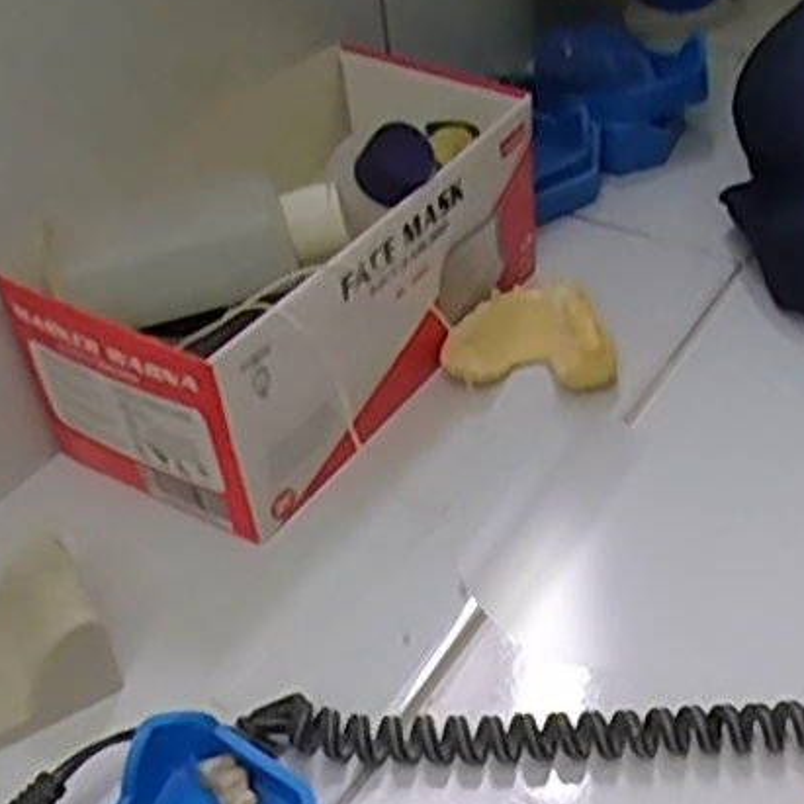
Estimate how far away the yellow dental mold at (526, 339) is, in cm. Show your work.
Edges: (439, 353), (617, 353)
Real size ≈ 7.3 cm
Size in the image = 617 - 439 = 178 px
Focal length ≈ 1200 px
Depth = focal length · real size / size in the image = 1200 · 7.3 / 178 = 49.2 cm
